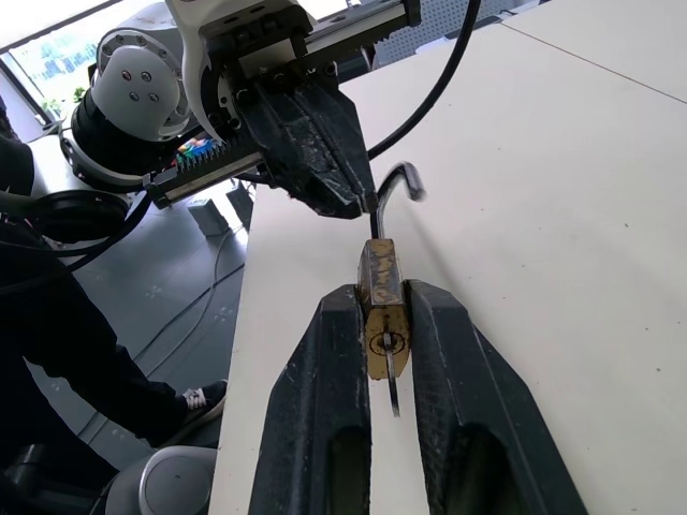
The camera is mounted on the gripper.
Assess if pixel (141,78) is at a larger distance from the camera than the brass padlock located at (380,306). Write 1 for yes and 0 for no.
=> 1
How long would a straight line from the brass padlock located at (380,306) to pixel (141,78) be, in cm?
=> 19.7 cm
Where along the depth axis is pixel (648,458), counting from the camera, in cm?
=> 16.4 cm
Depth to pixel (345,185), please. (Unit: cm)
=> 11.5 cm
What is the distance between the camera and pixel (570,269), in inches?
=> 9.5 in
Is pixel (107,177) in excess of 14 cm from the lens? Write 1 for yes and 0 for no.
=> 1
